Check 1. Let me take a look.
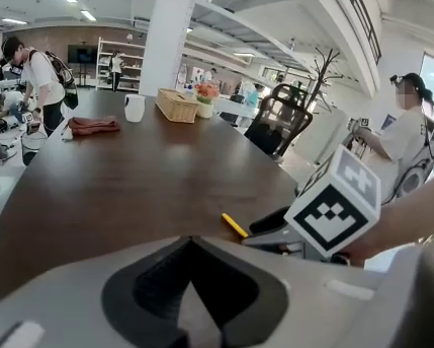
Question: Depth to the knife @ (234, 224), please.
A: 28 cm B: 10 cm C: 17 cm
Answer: A

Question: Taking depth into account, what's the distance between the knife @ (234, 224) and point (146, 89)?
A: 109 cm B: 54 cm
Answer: A

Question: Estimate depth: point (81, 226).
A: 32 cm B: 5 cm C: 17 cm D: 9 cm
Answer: C

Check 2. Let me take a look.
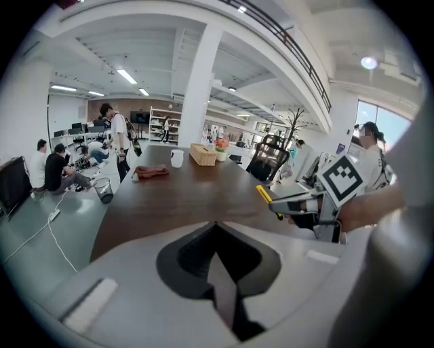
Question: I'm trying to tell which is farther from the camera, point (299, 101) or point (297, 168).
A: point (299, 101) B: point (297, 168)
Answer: B

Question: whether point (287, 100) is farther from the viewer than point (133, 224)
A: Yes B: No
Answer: A

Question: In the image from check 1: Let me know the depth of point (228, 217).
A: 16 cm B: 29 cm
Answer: B

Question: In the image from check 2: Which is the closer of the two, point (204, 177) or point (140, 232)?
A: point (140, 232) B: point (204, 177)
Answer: A

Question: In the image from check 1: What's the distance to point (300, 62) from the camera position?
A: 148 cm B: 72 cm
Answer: A

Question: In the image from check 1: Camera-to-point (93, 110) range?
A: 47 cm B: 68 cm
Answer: A

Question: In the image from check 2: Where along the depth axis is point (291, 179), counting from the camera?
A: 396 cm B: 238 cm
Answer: A

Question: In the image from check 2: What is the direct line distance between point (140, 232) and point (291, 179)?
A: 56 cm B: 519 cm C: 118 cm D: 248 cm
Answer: B

